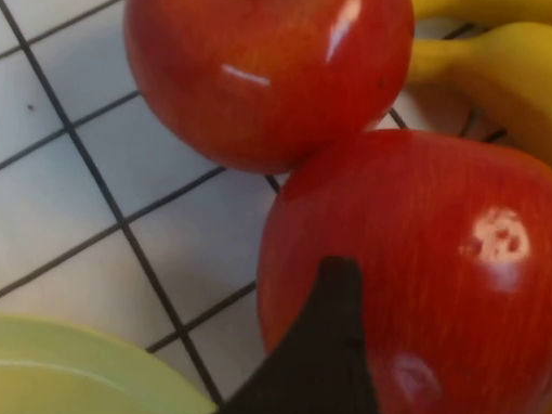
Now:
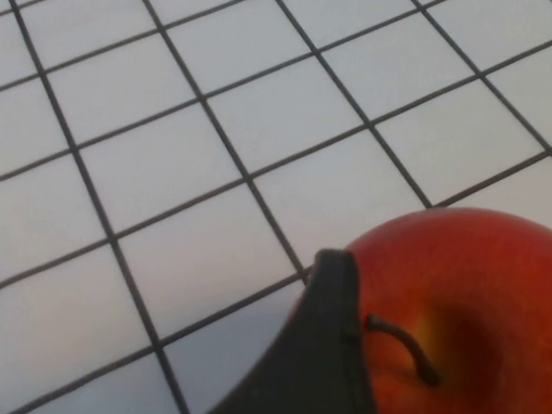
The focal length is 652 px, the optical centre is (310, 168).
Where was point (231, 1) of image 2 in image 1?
out of view
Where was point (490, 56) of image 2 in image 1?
out of view
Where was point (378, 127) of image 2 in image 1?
out of view
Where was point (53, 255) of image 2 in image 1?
out of view
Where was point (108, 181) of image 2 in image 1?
out of view
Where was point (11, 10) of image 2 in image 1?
out of view
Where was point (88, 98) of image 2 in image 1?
out of view
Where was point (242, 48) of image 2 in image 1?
out of view
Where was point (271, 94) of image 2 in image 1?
out of view
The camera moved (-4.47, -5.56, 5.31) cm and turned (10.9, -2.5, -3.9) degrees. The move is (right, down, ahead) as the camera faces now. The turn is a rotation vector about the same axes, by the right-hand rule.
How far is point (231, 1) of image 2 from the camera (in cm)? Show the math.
Same point in image 1: out of view, so can't triangulate
Depth by eye ~ 26.3 cm
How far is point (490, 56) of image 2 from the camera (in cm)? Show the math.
Same point in image 1: out of view, so can't triangulate
Depth by eye ~ 24.4 cm
